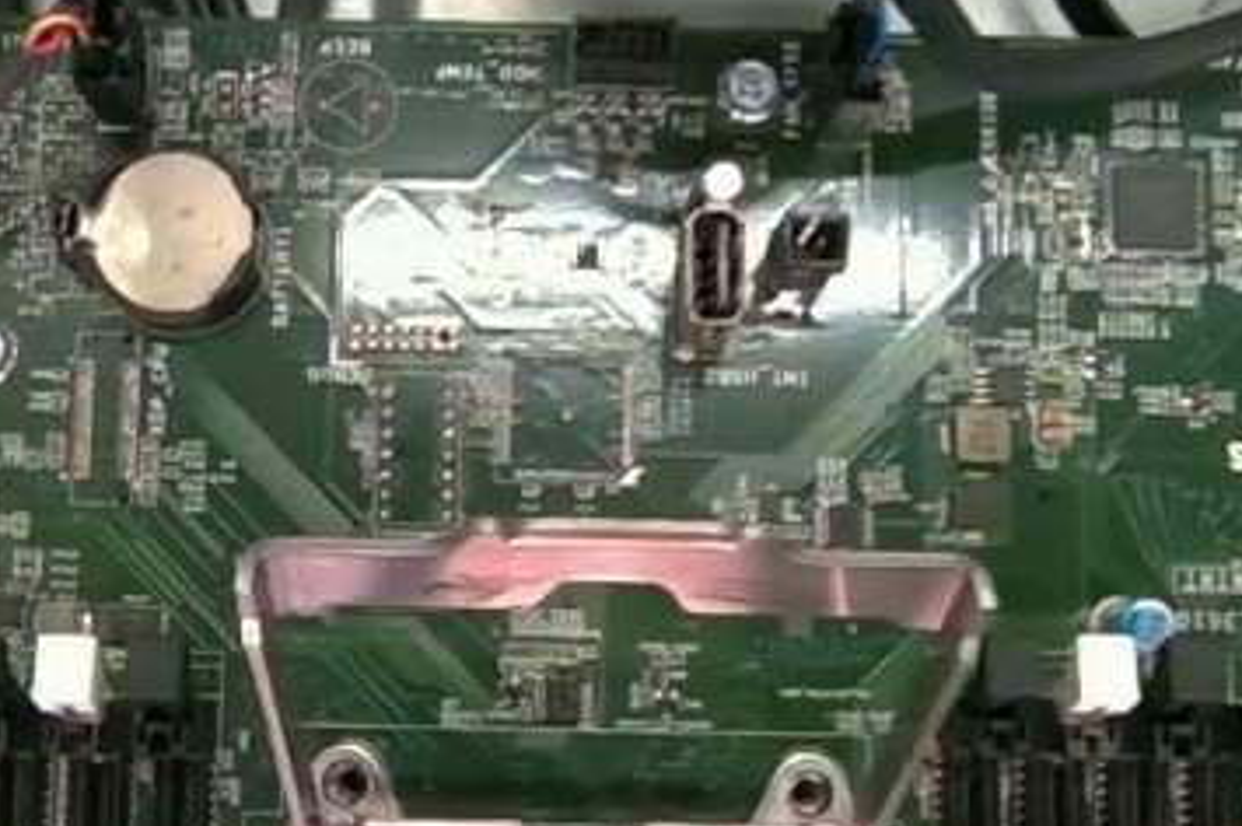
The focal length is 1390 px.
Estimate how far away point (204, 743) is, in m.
0.167
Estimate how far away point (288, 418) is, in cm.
17.1
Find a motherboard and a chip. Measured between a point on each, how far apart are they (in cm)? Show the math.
Motherboard: at (1208, 404), depth ≈ 17.3 cm
Chip: at (1156, 194), depth ≈ 17.4 cm
Gap across the image ≈ 2.7 cm
Depth gap = 17.4 - 17.3 = 0.1 cm
Distance = sqrt(gap across the image^2 + depth gap^2) = sqrt(2.7^2 + 0.1^2) = 2.7 cm
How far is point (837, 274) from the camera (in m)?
0.169
